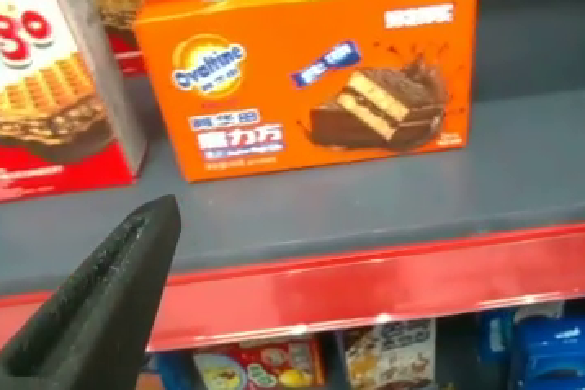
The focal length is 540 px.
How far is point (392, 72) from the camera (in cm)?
29.2
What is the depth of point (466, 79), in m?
0.30
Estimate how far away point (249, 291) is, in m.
0.27
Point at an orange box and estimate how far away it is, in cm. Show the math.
Position in the image: (309, 69)
Endpoints: (156, 90), (471, 52)
Size in pixels = √((471 - 156)² + (90 - 52)²) = 317 px
True size ≈ 17.0 cm
Depth = focal length · true size / size in pixels = 540 · 17.0 / 317 = 29.0 cm
